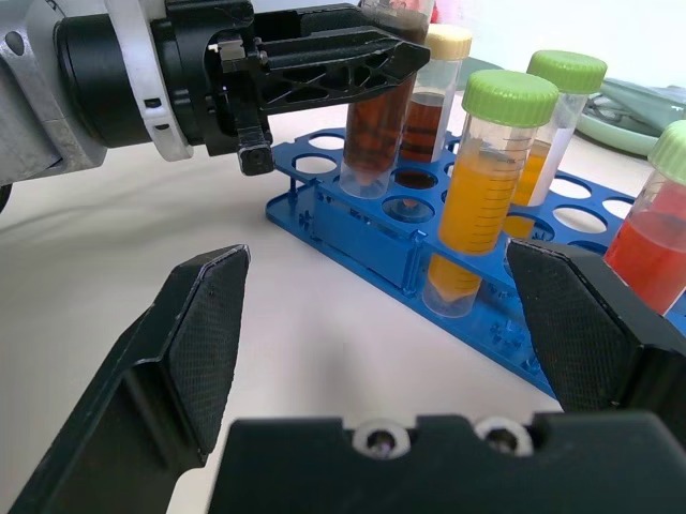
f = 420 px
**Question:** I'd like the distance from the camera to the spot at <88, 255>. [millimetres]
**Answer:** Approximately 231 mm.

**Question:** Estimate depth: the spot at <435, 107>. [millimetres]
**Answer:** Roughly 244 mm.

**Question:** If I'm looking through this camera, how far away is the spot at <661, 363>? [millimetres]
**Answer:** I'd estimate 59 mm.

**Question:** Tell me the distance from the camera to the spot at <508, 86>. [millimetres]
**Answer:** About 146 mm.

